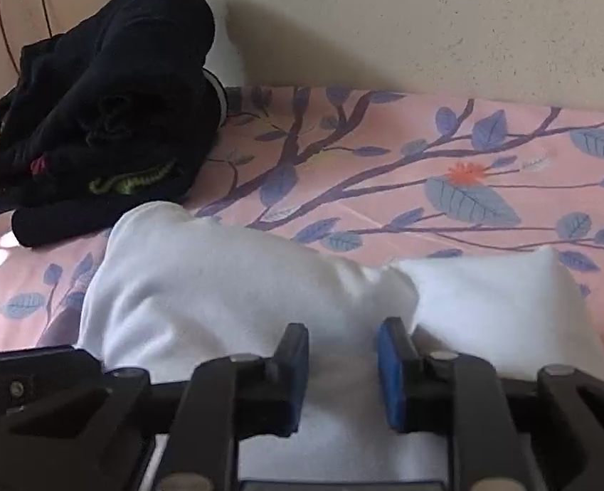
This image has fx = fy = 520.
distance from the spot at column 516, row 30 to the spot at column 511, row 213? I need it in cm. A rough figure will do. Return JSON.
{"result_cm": 15}
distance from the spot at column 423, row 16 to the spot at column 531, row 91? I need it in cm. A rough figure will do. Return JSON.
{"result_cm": 10}
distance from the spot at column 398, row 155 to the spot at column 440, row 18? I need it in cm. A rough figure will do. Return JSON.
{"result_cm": 11}
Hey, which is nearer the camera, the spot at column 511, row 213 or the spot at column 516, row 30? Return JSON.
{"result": "spot at column 511, row 213"}
